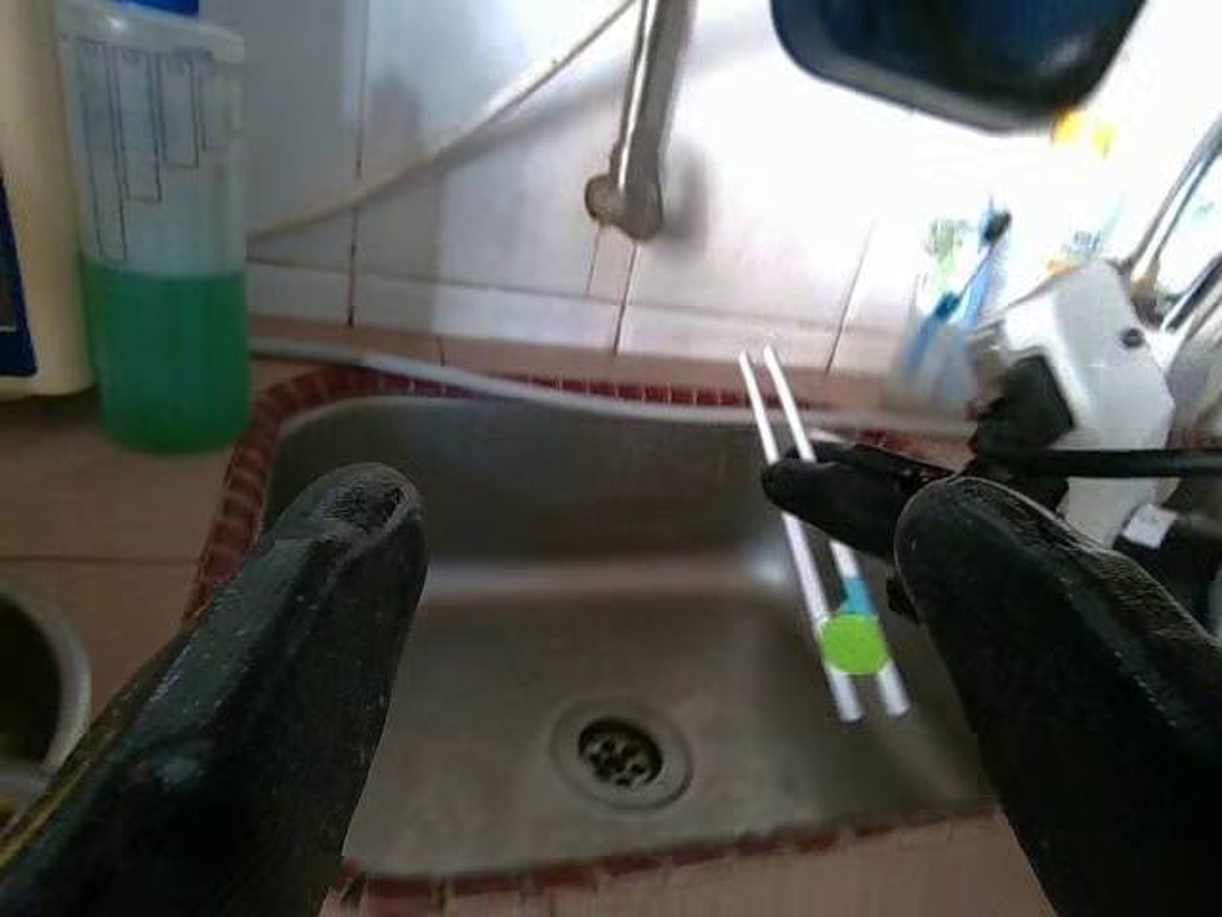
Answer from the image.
the drain near [617, 751] aperture needed: 8 centimeters
the drain near [617, 751] camera depth: 45 centimeters
